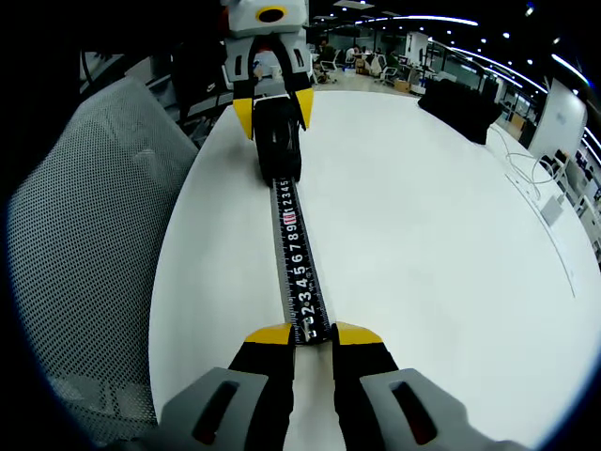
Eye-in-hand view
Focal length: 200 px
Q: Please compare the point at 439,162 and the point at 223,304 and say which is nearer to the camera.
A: the point at 223,304
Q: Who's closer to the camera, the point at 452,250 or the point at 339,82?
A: the point at 452,250
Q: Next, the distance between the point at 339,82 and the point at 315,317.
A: 445.9cm
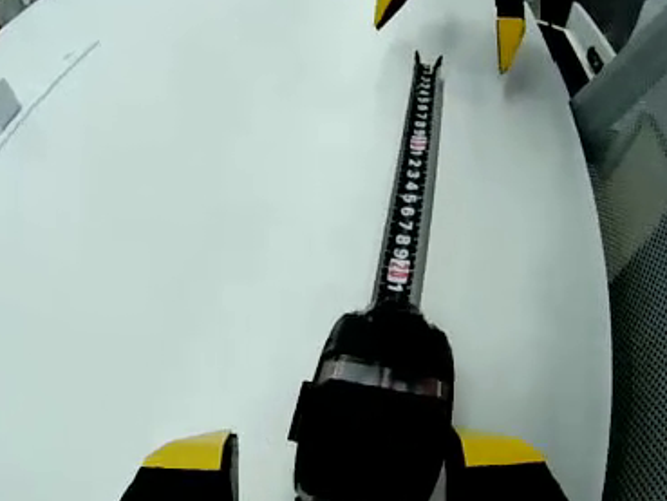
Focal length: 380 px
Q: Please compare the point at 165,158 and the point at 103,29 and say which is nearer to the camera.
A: the point at 165,158
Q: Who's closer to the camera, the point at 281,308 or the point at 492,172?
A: the point at 281,308
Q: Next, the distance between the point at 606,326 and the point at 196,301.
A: 24.2cm
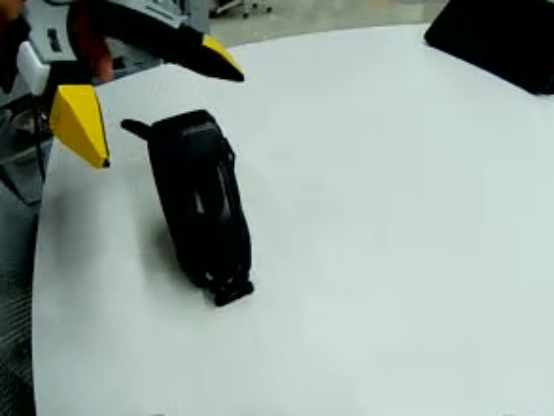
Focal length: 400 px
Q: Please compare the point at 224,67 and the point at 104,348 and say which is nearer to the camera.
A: the point at 104,348
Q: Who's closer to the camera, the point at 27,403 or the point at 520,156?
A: the point at 27,403
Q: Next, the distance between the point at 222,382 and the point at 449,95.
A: 39.3cm
